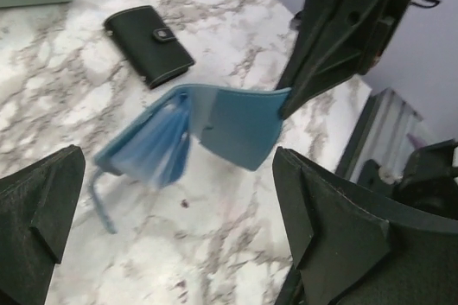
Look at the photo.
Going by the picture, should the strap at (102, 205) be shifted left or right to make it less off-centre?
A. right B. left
A.
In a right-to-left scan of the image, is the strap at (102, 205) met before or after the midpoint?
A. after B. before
A.
